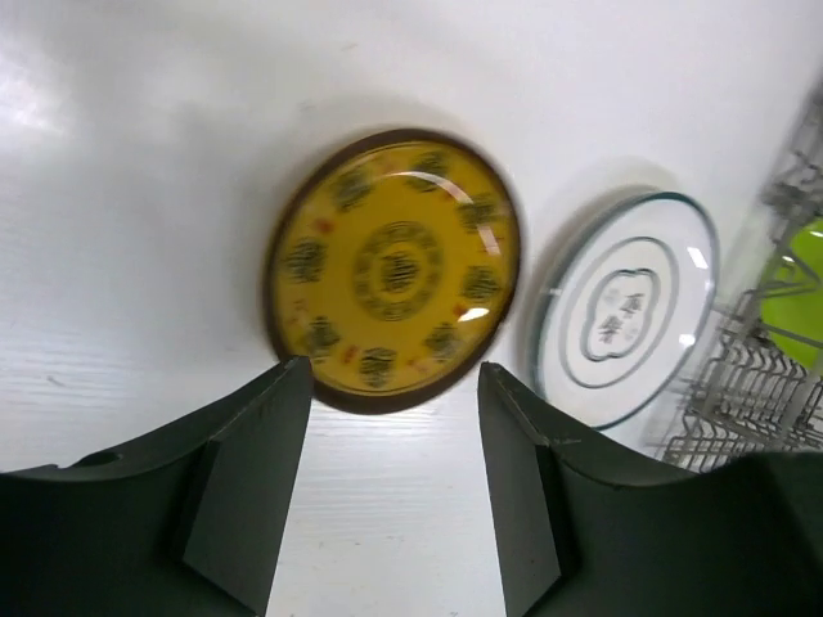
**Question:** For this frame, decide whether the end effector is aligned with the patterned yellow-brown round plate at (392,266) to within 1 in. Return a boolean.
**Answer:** false

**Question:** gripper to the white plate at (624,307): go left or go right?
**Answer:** Right, as far as I can tell.

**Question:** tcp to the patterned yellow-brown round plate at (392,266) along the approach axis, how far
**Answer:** Around 10.5 cm to go.

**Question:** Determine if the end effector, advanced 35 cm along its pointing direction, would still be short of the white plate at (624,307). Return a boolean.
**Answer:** false

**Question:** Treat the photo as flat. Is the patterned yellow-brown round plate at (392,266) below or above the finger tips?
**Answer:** The patterned yellow-brown round plate at (392,266) appears above the finger tips in the photo.

